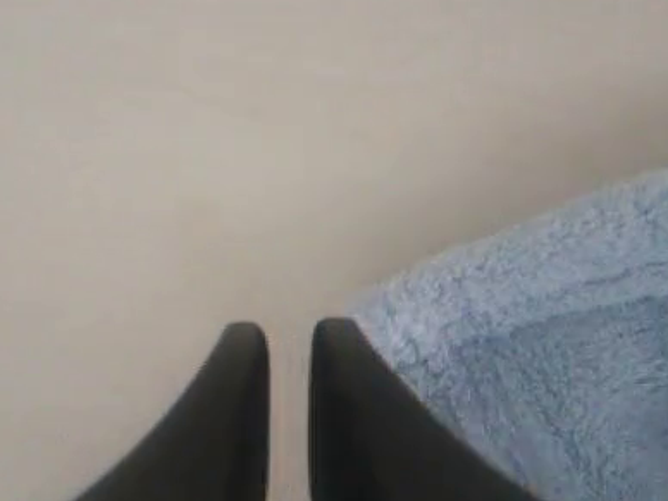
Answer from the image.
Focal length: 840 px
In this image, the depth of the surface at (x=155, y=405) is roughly 0.23 metres.
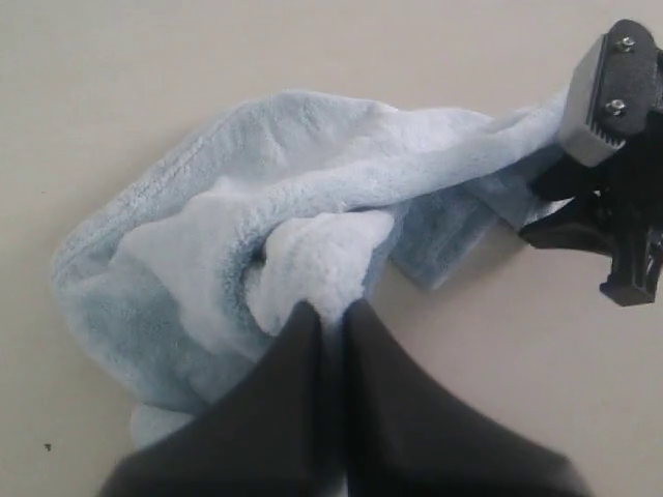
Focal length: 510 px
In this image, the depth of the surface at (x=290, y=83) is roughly 0.42 metres.
